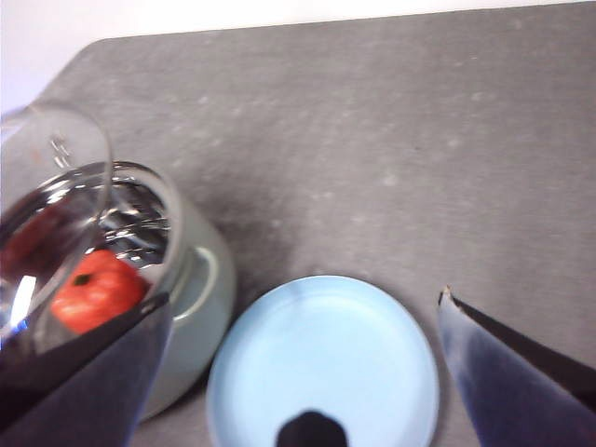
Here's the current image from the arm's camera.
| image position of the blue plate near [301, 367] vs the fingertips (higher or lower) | lower |
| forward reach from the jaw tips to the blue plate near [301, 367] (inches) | 8 |
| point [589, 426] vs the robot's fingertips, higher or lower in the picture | lower |
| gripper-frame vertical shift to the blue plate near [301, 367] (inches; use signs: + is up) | -8 |
